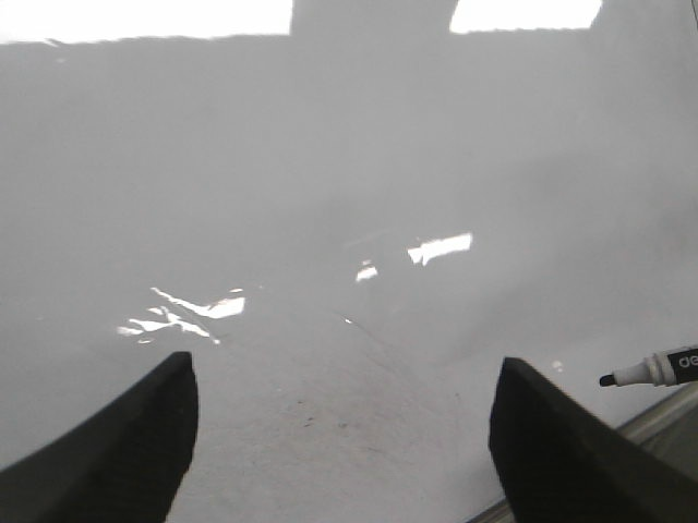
### Hey, which is nearer the camera, the spot at <482, 465> or the spot at <593, 95>?
Closer: the spot at <482, 465>

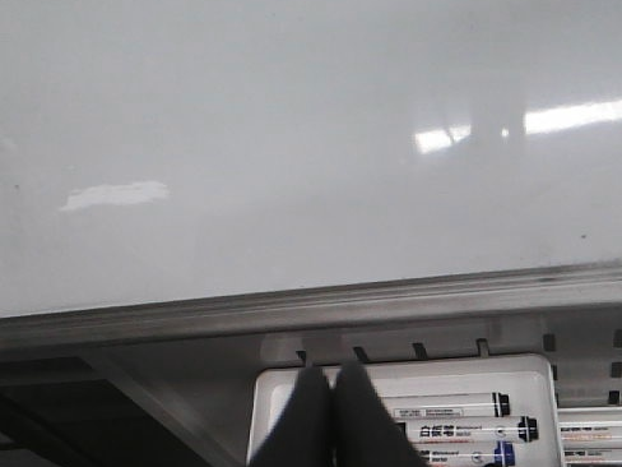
### Hey, which is nearer the camera, the spot at <269, 169> or the spot at <194, 408>?
Closer: the spot at <269, 169>

